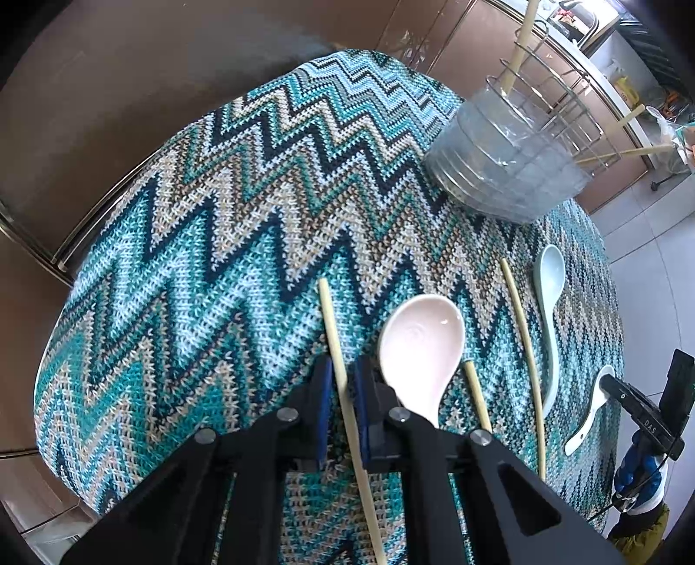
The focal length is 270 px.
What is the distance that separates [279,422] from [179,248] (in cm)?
10.1

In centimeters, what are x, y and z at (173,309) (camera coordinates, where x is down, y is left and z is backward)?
(0.8, 7.9, -10.6)

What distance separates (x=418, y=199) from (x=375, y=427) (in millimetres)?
157

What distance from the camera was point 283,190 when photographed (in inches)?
5.76

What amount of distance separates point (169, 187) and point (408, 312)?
146mm

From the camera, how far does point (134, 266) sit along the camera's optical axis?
10.7cm

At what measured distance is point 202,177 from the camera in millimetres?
131

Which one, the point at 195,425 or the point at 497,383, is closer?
the point at 195,425

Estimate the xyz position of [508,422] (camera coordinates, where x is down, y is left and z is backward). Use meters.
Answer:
(0.087, -0.111, -0.139)

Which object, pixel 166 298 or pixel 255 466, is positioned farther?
pixel 166 298

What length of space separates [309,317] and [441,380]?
7.4 cm

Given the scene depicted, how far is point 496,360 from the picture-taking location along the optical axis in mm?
152

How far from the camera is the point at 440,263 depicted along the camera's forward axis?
0.163m

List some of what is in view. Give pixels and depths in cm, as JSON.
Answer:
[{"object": "pale blue spoon", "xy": [549, 304], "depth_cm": 18.1}, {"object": "zigzag cloth", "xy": [208, 243], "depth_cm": 12.3}, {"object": "pink spoon", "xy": [419, 343], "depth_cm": 12.1}]

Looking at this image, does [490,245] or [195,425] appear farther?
[490,245]

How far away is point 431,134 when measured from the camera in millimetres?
225

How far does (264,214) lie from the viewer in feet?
0.451

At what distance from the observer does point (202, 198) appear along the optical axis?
12.9cm
